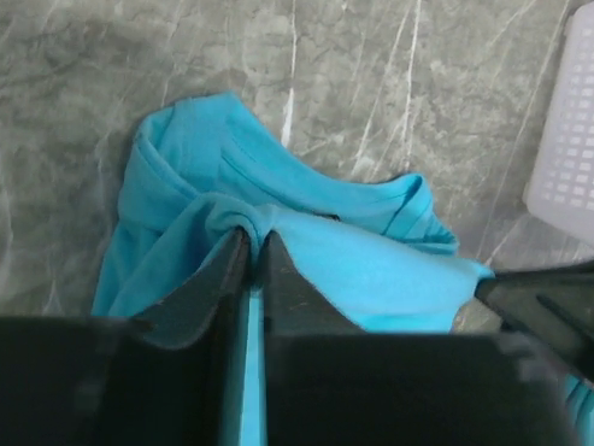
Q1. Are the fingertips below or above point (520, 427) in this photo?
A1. above

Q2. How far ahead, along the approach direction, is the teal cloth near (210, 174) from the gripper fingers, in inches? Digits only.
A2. 1.8

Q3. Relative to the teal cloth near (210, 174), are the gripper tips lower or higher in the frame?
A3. lower

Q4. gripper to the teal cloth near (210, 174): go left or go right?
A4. left

